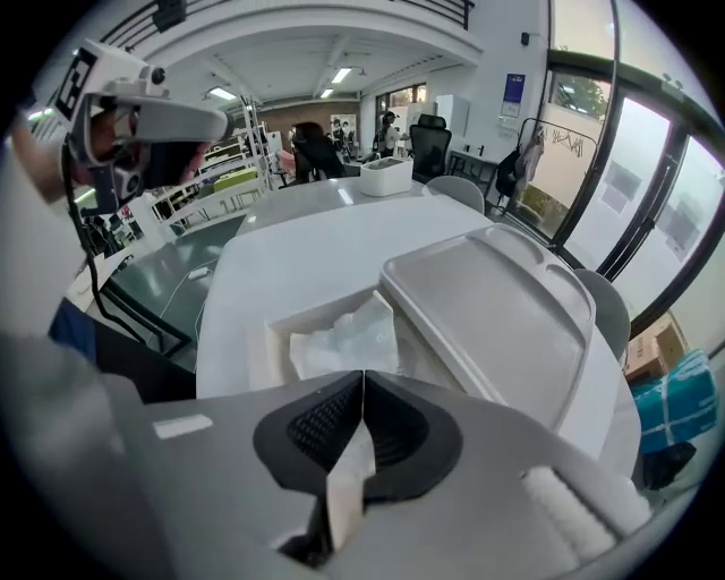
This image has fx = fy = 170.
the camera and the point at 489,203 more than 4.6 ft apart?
Yes.
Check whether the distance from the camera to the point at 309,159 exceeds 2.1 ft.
Yes.
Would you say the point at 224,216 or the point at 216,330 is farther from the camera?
point at 224,216
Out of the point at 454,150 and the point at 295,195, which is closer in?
point at 295,195
